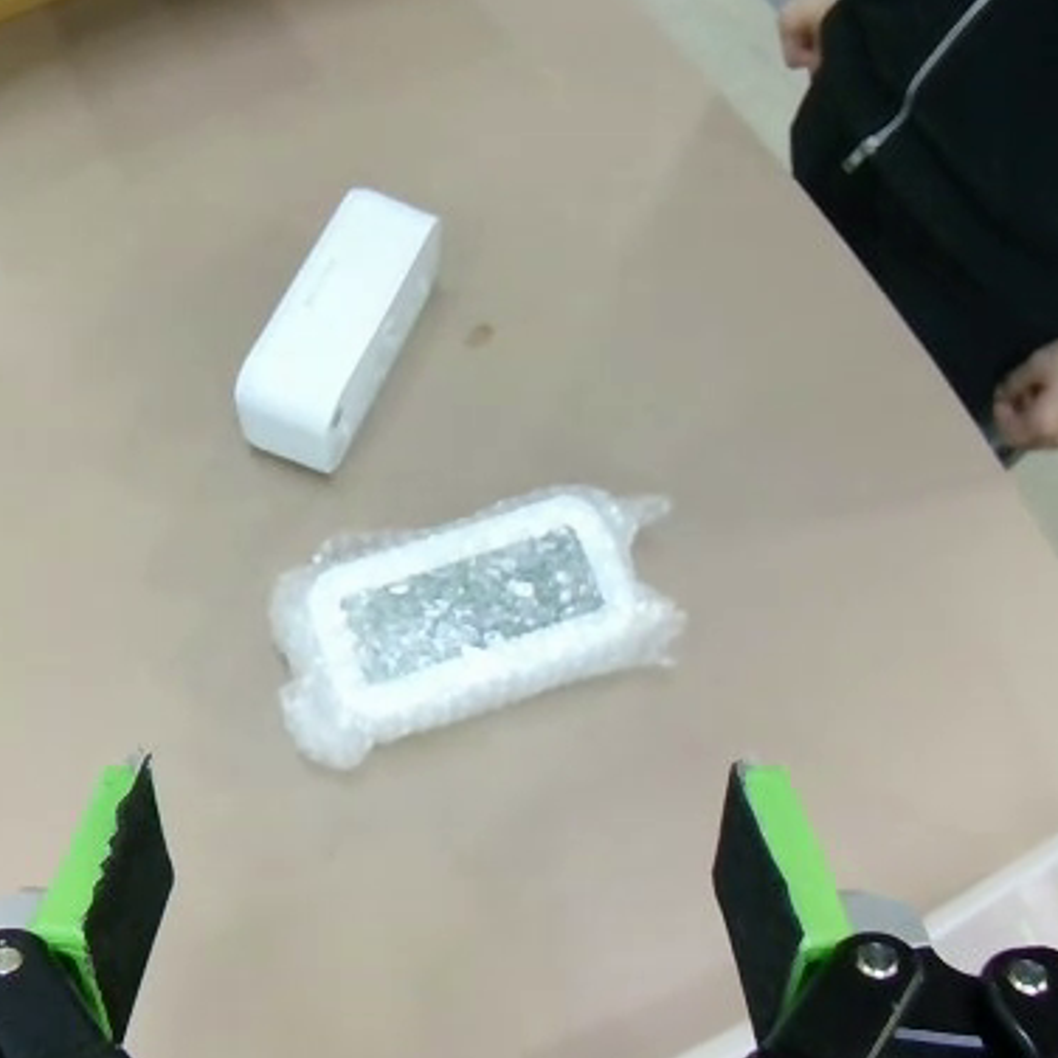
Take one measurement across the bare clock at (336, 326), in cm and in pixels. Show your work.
Physical size ≈ 13.9 cm
Endpoints: (270, 455), (401, 203)
Size in the image = sqrt((401 - 270)^2 + (455 - 203)^2) = 284 px
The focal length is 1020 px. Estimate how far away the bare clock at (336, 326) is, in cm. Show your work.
Distance from the camera = focal length * physical size / size in the image = 1020 * 13.9 / 284 = 49.9 cm
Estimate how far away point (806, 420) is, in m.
0.523
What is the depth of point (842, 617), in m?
0.479
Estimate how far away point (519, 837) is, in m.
0.438
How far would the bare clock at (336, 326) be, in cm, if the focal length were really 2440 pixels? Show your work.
Distance from the camera = focal length * physical size / size in the image = 2440 * 13.9 / 284 = 119.4 cm
